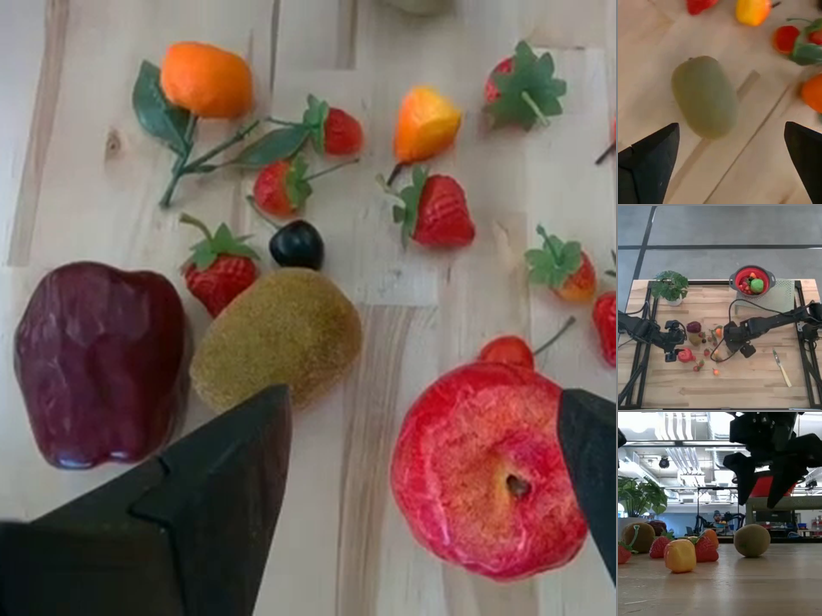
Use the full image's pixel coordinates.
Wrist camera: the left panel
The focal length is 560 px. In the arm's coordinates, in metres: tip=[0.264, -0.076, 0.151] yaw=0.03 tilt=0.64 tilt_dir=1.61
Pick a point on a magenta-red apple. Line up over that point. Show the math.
Magenta-red apple: at (487, 466)
Going straight down, the gripper lands at: (408, 441)
Error right in the picture ≈ 0.026 m
Error up in the picture ≈ -0.009 m
Picture right, in the arm's axes = (cos(yaw), sin(yaw)) = (cos(0.03), sin(0.03)) = (1.000, 0.030)
Picture up, in the arm's axes = (-sin(yaw), cos(yaw)) = (-0.030, 1.000)
Move = error right * picture right + error up * picture up = 0.026 * (1.000, 0.030) + (-0.009) * (-0.030, 1.000) = (0.026, -0.008) m
Goal = tip + move = (0.264, -0.076) + (0.026, -0.008) = (0.290, -0.084) m
Distance to move = sqrt(0.026^2 + (-0.008)^2) = 0.027 m
Lined up already (within 0.02 m)? 0.027 >= 0.02, so no
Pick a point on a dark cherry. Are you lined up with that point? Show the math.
Dark cherry: at (298, 244)
Going straight down, the gripper lands at: (408, 441)
Error right in the picture ≈ -0.047 m
Error up in the picture ≈ 0.090 m
Picture right, in the arm's axes = (cos(yaw), sin(yaw)) = (cos(0.03), sin(0.03)) = (1.000, 0.030)
Picture up, in the arm's axes = (-sin(yaw), cos(yaw)) = (-0.030, 1.000)
Move = error right * picture right + error up * picture up = -0.047 * (1.000, 0.030) + 0.090 * (-0.030, 1.000) = (-0.050, 0.089) m
Goal = tip + move = (0.264, -0.076) + (-0.050, 0.089) = (0.214, 0.013) m
Distance to move = sqrt((-0.050)^2 + 0.089^2) = 0.102 m
Lined up (within 0.02 m)? 0.102 >= 0.02, so no
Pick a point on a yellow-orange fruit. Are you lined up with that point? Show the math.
Yellow-orange fruit: at (426, 120)
Going straight down, the gripper lands at: (408, 441)
Error right in the picture ≈ 0.012 m
Error up in the picture ≈ 0.147 m
Picture right, in the arm's axes = (cos(yaw), sin(yaw)) = (cos(0.03), sin(0.03)) = (1.000, 0.030)
Picture up, in the arm's axes = (-sin(yaw), cos(yaw)) = (-0.030, 1.000)
Move = error right * picture right + error up * picture up = 0.012 * (1.000, 0.030) + 0.147 * (-0.030, 1.000) = (0.008, 0.147) m
Goal = tip + move = (0.264, -0.076) + (0.008, 0.147) = (0.272, 0.071) m
Distance to move = sqrt(0.008^2 + 0.147^2) = 0.147 m
Lined up (within 0.02 m)? 0.147 >= 0.02, so no
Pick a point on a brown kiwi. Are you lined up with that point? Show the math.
Brown kiwi: at (277, 334)
Going straight down, the gripper lands at: (408, 441)
Error right in the picture ≈ -0.049 m
Error up in the picture ≈ 0.040 m
Picture right, in the arm's axes = (cos(yaw), sin(yaw)) = (cos(0.03), sin(0.03)) = (1.000, 0.030)
Picture up, in the arm's axes = (-sin(yaw), cos(yaw)) = (-0.030, 1.000)
Move = error right * picture right + error up * picture up = -0.049 * (1.000, 0.030) + 0.040 * (-0.030, 1.000) = (-0.050, 0.039) m
Goal = tip + move = (0.264, -0.076) + (-0.050, 0.039) = (0.214, -0.037) m
Distance to move = sqrt((-0.050)^2 + 0.039^2) = 0.063 m
Lined up (within 0.02 m)? 0.063 >= 0.02, so no
